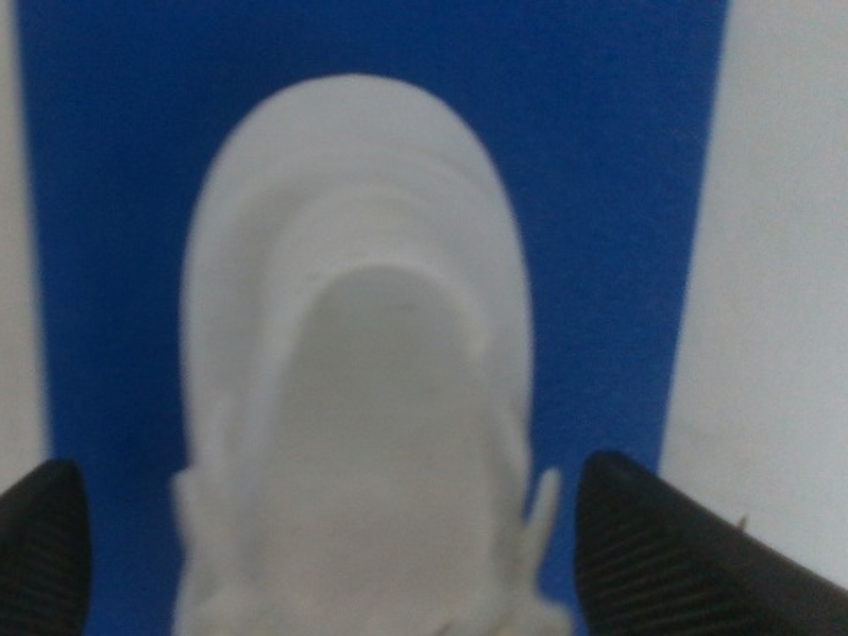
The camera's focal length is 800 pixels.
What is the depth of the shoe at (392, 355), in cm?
13.8
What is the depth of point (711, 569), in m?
0.08
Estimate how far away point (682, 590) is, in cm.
8.9
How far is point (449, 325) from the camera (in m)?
0.13
